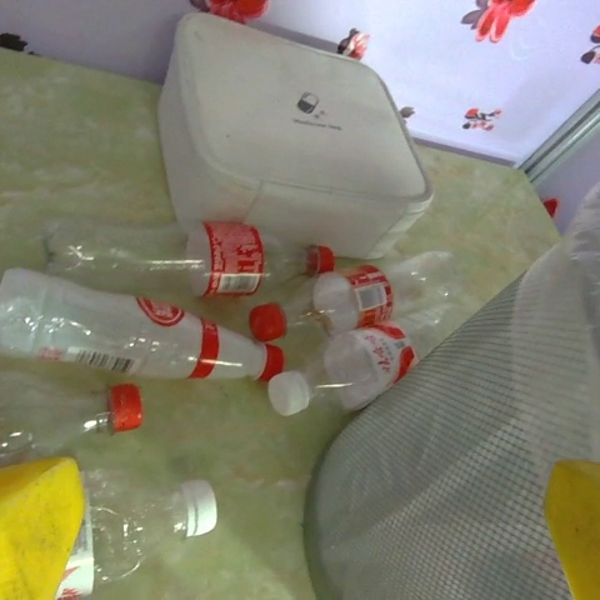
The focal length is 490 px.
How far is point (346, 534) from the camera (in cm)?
31.7
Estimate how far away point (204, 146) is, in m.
0.397
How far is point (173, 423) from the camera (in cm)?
36.0
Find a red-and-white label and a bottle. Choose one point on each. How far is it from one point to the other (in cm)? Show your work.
Red-and-white label: at (236, 244), depth: about 39.5 cm
Bottle: at (48, 318), depth: about 30.1 cm
Offset across the image: about 11.7 cm
Depth offset = 39.5 - 30.1 = 9.4 cm
Total distance = sqrt(offset across the image^2 + depth offset^2) = sqrt(11.7^2 + 9.4^2) = 15.0 cm
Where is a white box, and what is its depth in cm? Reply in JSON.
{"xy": [286, 140], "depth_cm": 44.5}
